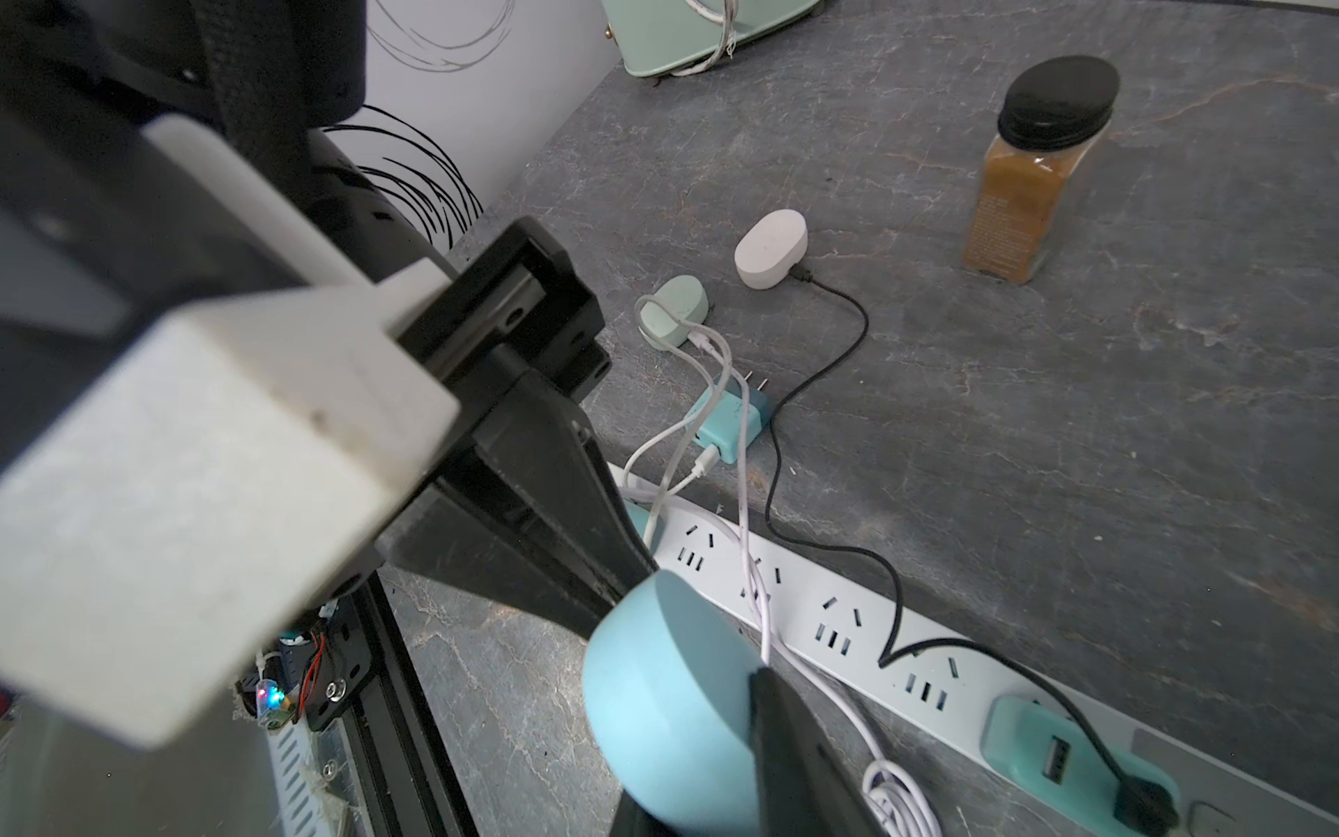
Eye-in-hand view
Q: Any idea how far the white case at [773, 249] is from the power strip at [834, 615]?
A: It comes to 26 cm.
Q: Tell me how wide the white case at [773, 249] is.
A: Something like 5 cm.
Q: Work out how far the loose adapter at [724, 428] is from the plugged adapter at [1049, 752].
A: Around 21 cm.
